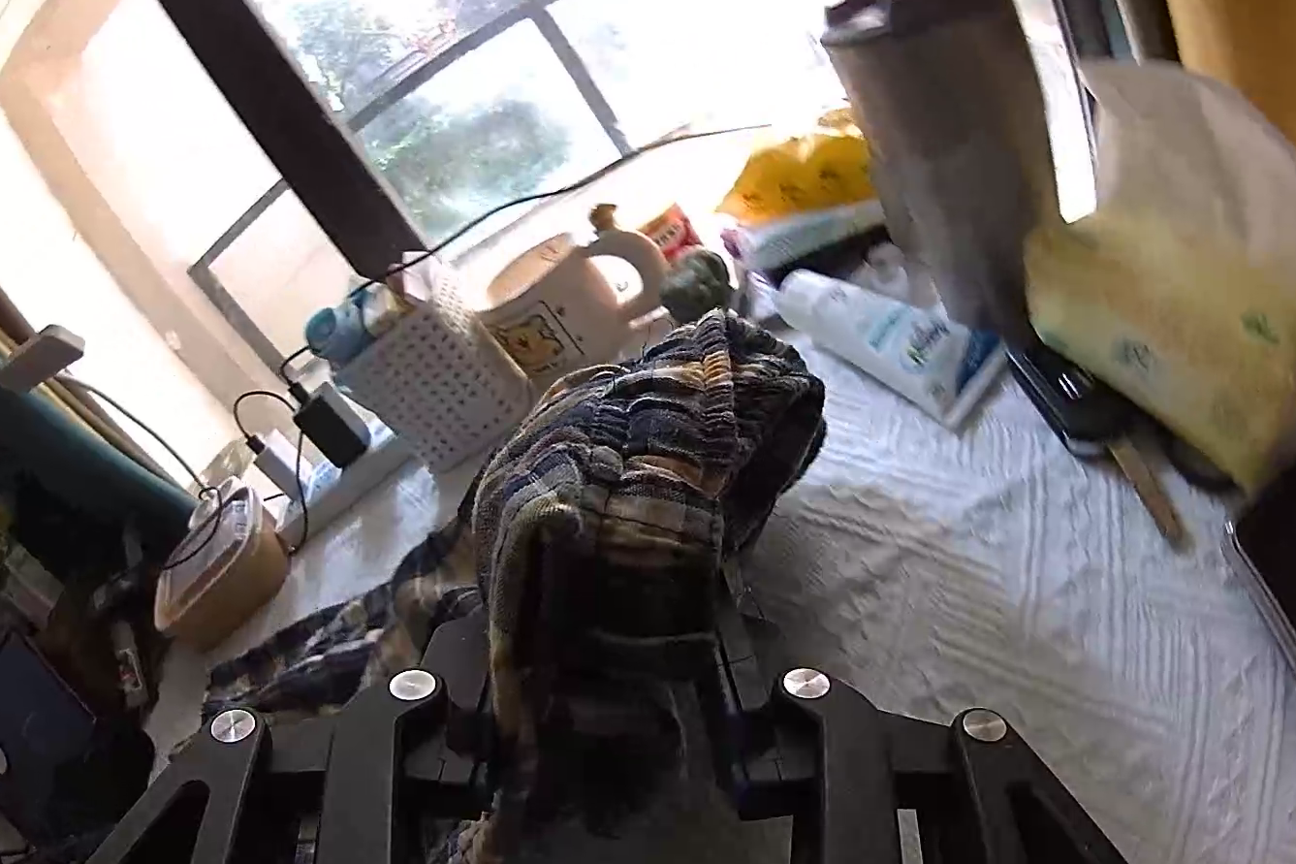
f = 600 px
1. What's the minimum gripper opening that fits around the mug?
[1] 5.0 inches
[2] 2.5 inches
[1]
2. If you measured straight from the white perforated basket at (437,374) to the tan container at (237,567) with a ruler, what would you get?
[1] 4.7 inches
[2] 10.2 inches
[2]
